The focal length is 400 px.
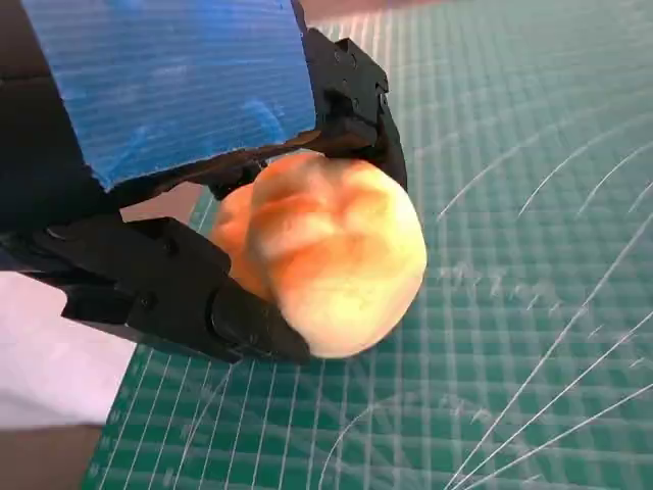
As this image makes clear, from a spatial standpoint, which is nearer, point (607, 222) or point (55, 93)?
point (55, 93)

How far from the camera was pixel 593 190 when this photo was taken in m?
0.187

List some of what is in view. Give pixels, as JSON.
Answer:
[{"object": "pale round bread roll", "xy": [331, 265]}]

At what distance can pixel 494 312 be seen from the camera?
6.26 inches

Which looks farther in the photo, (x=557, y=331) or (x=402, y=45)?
(x=402, y=45)

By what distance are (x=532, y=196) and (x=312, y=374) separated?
13.3 cm

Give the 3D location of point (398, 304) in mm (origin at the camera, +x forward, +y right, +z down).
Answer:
(118, 22, 17)

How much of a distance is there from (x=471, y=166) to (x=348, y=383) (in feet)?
0.433

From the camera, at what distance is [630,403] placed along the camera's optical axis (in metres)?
0.130

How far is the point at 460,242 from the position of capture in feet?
0.602

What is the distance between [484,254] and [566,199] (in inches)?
2.02

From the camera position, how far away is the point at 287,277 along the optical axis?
0.115 meters

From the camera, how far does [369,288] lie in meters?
0.111

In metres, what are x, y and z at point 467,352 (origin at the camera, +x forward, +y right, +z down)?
(0.151, 0.054, 0.040)

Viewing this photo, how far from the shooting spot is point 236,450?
0.474ft

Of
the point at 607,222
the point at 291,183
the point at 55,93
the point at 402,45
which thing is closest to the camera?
the point at 55,93

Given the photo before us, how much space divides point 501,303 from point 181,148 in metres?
0.142

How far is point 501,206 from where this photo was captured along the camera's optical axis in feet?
0.630
